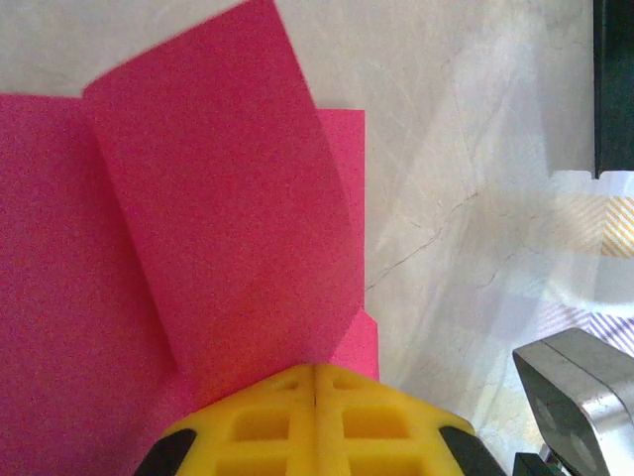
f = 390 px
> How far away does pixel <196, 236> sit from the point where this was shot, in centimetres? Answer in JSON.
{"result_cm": 6.9}
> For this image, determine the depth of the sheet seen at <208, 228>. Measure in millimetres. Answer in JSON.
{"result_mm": 70}
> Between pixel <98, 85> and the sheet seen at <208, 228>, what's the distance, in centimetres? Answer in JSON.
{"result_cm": 2.8}
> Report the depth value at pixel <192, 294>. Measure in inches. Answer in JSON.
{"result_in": 2.8}
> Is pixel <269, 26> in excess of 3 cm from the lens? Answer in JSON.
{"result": true}
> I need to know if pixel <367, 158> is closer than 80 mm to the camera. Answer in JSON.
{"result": false}
